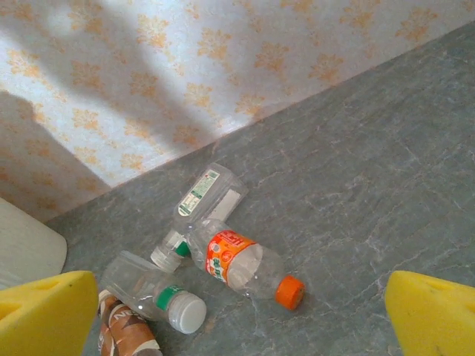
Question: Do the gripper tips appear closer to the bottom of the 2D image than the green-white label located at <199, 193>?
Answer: Yes

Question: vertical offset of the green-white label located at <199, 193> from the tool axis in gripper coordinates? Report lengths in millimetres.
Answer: down 127

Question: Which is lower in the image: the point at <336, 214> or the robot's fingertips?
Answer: The robot's fingertips

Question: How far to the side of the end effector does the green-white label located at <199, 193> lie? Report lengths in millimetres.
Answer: left 58

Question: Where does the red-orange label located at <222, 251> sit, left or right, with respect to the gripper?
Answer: left

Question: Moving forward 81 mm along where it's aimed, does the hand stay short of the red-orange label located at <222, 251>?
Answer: Yes

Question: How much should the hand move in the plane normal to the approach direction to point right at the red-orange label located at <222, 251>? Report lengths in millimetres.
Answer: left 21, then down 148

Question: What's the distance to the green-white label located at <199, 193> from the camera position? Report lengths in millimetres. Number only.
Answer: 405

